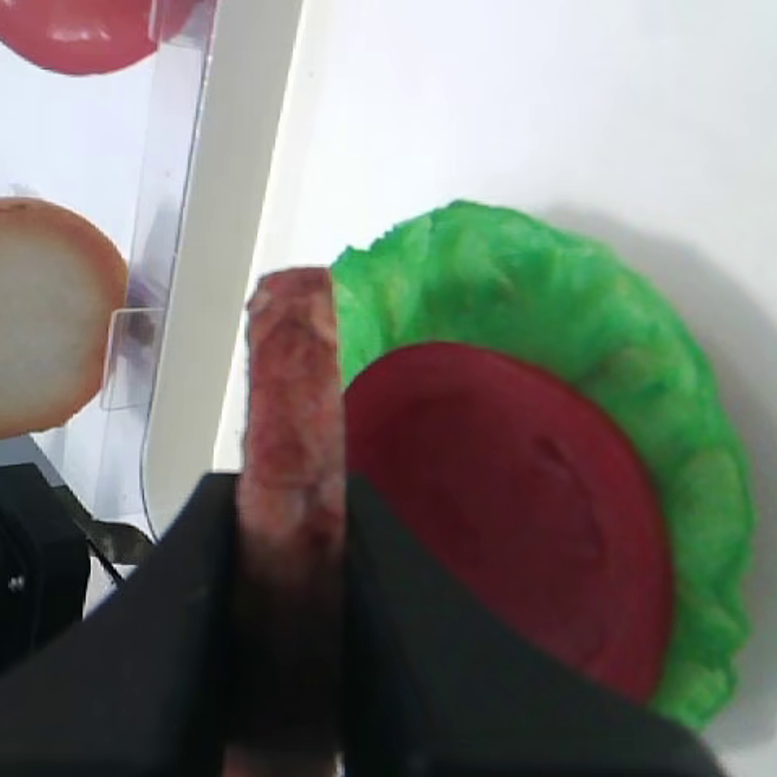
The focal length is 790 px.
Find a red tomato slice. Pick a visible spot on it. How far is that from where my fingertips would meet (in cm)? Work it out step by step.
Where the fingertips would meet: at (281, 525), depth ≈ 12.2 cm
Red tomato slice: at (509, 473), depth ≈ 15.2 cm
Forward = object depth - fingertip depth = 15.2 - 12.2 = 3.0 cm
Right of the fingertips ≈ 4.3 cm
Down from the fingertips ≈ -0.4 cm
Straight-line distance = √(forward² + right² + down²) = √(3.0² + 4.3² + (-0.4)²) = 5.3 cm
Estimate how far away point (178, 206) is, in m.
0.304
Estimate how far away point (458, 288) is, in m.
0.169
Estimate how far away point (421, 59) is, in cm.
20.3
